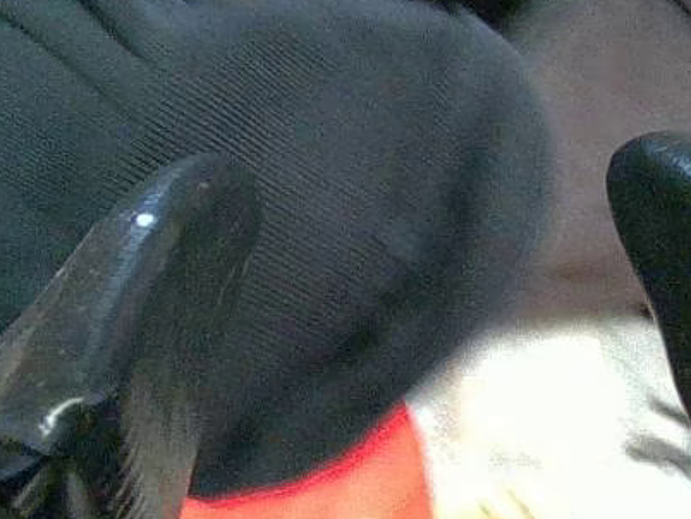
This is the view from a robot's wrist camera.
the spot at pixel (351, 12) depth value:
13 cm
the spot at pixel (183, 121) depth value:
12 cm
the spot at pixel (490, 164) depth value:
14 cm
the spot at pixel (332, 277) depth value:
13 cm
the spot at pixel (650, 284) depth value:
9 cm
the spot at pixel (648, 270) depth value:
9 cm
